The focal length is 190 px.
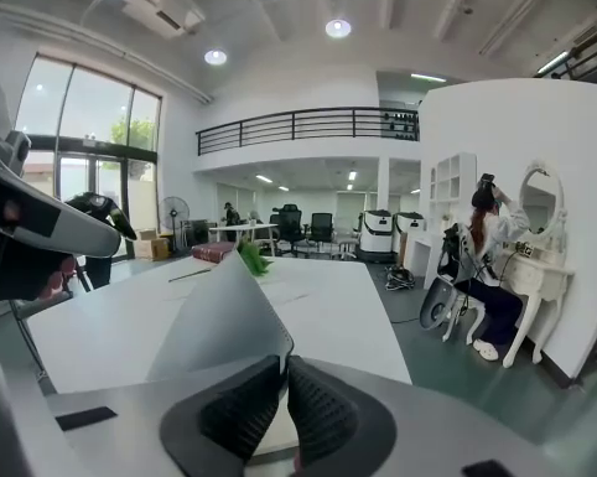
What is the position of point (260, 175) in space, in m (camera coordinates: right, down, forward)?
(-1.233, -2.124, 6.087)

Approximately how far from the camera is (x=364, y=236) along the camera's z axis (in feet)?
12.424

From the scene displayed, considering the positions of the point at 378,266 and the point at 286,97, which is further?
the point at 286,97

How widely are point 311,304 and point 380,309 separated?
0.138m

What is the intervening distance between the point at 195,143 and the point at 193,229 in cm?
267.3

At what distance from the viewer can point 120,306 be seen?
278mm

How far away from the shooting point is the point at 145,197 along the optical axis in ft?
12.869

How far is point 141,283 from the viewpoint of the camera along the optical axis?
0.411 m

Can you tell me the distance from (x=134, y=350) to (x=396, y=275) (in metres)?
2.959

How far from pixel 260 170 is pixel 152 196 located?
3.198 m

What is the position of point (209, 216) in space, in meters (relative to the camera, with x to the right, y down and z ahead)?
(-2.900, -0.784, 5.811)

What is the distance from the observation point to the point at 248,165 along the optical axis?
16.779 ft

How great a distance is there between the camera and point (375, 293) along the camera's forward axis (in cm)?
41.5

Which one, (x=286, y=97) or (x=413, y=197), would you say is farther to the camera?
(x=413, y=197)

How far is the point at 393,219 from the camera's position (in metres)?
3.793

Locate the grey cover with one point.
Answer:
[214,315]

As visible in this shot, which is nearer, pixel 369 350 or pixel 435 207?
pixel 369 350

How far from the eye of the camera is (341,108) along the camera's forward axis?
426.1 cm
